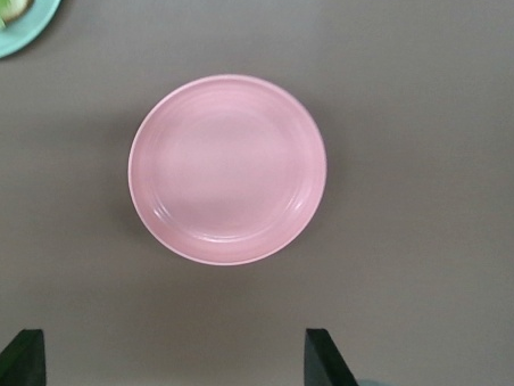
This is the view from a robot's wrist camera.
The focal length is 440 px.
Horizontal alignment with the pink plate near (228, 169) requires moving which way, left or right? right
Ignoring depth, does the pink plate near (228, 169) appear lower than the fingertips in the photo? no
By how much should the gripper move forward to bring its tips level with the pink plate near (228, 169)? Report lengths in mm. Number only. 297
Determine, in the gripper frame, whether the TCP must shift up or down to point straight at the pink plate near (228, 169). up
